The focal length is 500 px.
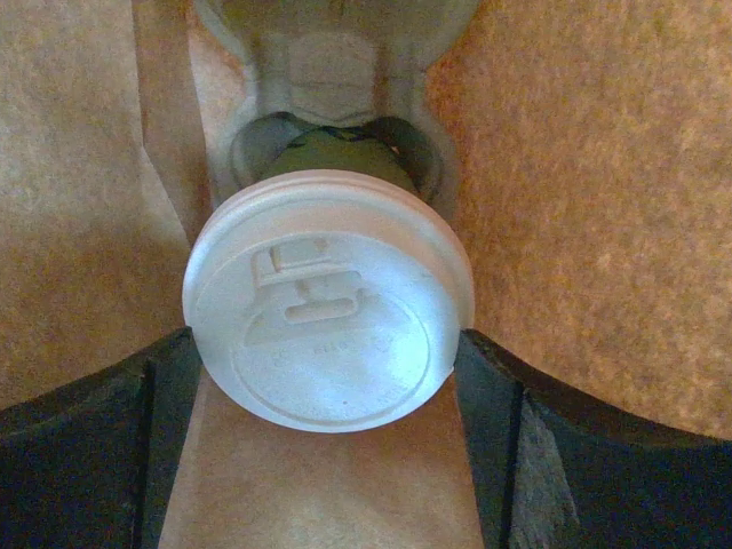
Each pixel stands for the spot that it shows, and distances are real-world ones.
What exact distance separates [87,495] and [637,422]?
0.294ft

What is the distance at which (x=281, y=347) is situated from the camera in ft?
0.45

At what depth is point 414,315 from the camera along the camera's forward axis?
5.26 inches

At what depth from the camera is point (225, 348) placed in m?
0.13

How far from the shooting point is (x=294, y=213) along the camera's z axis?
0.402 ft

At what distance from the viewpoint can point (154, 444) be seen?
10.7 centimetres

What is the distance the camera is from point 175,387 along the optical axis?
12.0cm

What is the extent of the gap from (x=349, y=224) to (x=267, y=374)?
5.1cm

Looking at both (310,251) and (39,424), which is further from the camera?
(310,251)

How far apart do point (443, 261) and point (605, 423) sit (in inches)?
2.48

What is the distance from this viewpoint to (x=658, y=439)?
0.214 ft

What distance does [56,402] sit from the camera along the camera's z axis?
0.09m

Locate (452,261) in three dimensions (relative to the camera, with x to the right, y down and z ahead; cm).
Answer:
(2.3, -0.3, 13.3)

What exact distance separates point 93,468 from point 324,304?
66 mm

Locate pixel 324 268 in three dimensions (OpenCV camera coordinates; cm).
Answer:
(-1.1, -0.2, 12.5)

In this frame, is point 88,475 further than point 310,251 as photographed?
No

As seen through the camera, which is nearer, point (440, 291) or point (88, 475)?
point (88, 475)

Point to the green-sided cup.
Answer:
(335, 146)

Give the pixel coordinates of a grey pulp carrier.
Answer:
(324,69)
